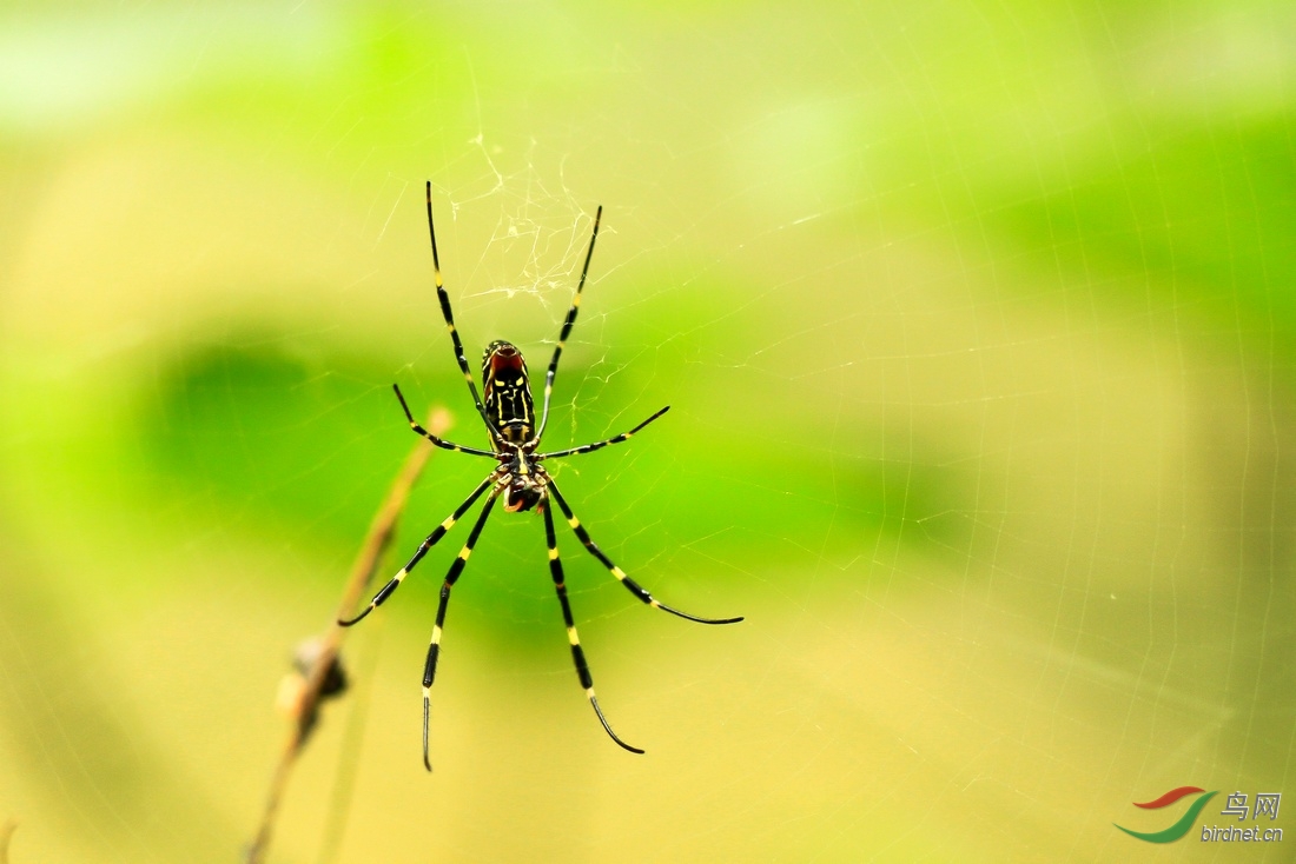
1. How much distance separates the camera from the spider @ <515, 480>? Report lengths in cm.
12.8 centimeters.
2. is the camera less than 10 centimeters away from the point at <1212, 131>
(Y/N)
Y.
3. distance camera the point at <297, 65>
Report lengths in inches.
3.1 inches.
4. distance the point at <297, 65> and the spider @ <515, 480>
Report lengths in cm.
6.1 centimeters.
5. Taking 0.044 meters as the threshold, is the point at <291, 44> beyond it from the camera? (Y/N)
Y.
